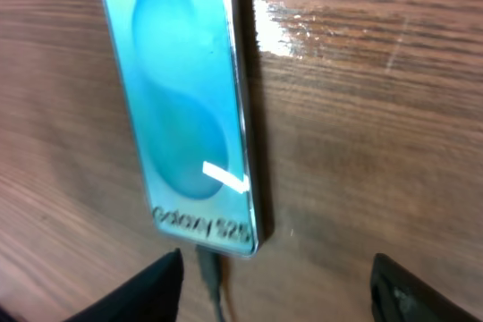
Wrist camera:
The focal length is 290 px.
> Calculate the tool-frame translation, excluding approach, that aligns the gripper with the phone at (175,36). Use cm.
Left: 4.1 cm / up: 6.8 cm.
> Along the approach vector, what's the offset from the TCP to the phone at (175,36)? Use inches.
About 2.2 in.
